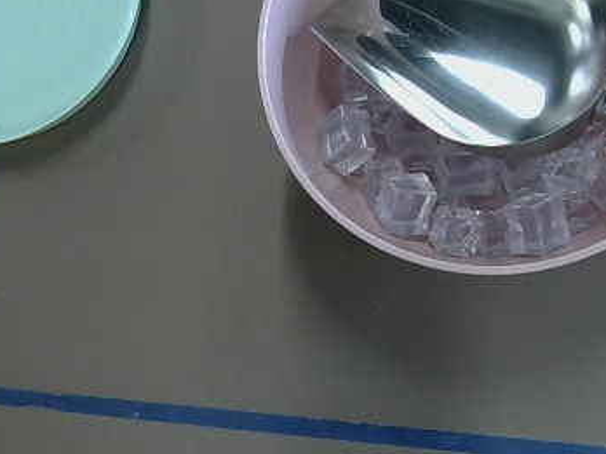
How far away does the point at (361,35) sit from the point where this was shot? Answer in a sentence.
The camera is 391 mm from the point at (361,35).

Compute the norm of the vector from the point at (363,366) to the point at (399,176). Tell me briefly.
105 mm

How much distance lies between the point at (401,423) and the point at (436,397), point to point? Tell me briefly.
23 mm

